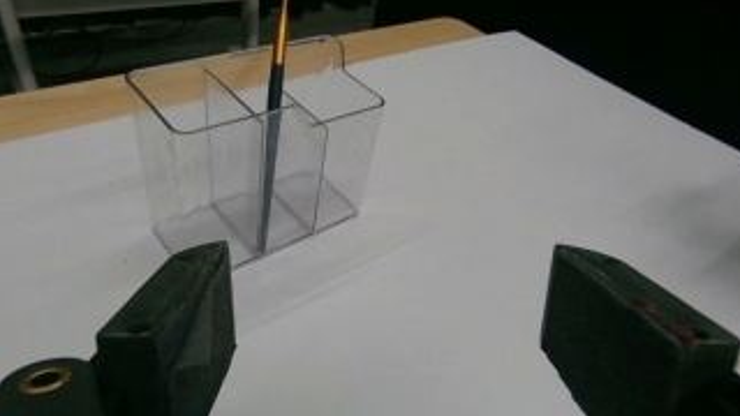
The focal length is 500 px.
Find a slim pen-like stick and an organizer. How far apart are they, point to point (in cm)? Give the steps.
Slim pen-like stick: at (276, 75), depth: about 28.1 cm
Organizer: at (209, 130), depth: about 22.1 cm
Difference across the image: about 5.1 cm
Depth difference = 28.1 - 22.1 = 6.0 cm
Straight-line distance = sqrt(difference across the image^2 + depth difference^2) = sqrt(5.1^2 + 6.0^2) = 7.9 cm
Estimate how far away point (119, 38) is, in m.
1.864
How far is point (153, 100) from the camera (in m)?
0.252
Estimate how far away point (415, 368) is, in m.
0.270
